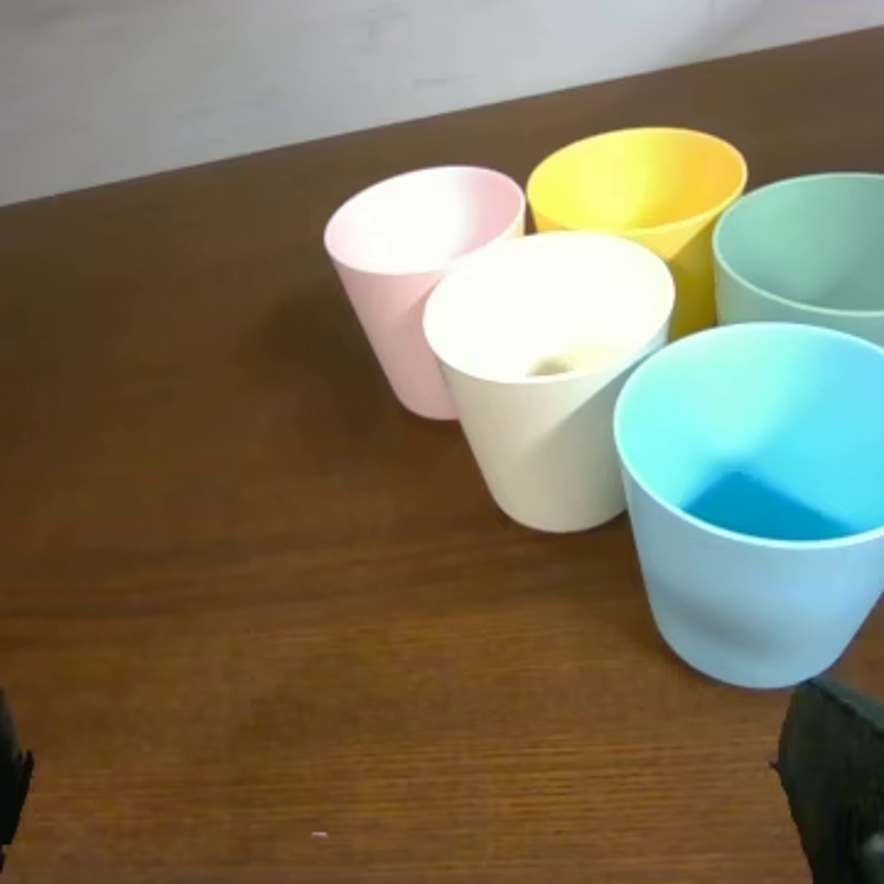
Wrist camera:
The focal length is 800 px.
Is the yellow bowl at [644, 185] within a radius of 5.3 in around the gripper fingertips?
no

